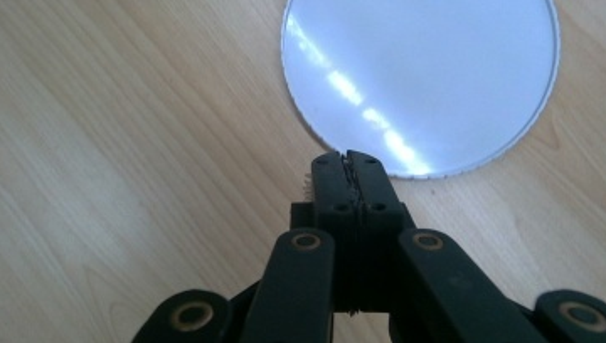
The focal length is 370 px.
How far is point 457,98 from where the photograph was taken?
22.3 cm

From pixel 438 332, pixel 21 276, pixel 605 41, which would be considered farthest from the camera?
pixel 21 276

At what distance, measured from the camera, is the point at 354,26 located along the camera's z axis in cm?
22.7

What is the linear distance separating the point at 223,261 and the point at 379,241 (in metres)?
0.176

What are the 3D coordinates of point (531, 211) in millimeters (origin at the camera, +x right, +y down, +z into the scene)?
(142, 25, 224)

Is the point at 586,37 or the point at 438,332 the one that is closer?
the point at 438,332

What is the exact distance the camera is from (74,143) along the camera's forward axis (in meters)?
0.249

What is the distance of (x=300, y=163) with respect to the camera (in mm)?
236

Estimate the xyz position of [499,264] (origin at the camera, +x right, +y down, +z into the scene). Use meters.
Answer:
(0.122, 0.058, 0.224)

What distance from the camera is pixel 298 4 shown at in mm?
228

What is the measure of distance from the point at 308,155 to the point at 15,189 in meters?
0.200

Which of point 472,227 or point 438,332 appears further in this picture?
point 472,227

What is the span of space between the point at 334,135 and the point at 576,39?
167mm

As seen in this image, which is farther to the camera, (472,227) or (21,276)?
(21,276)

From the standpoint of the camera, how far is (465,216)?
0.744 feet

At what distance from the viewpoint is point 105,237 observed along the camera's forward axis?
24.5 cm

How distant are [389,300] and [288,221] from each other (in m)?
0.158

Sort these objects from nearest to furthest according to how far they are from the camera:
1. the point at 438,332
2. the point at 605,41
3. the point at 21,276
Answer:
the point at 438,332 → the point at 605,41 → the point at 21,276

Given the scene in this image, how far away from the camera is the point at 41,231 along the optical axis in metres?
0.249

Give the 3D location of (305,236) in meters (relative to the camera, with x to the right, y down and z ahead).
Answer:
(0.001, 0.013, 0.076)

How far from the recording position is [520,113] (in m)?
0.220

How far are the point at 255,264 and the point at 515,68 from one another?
20.5cm

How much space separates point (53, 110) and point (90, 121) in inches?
1.10
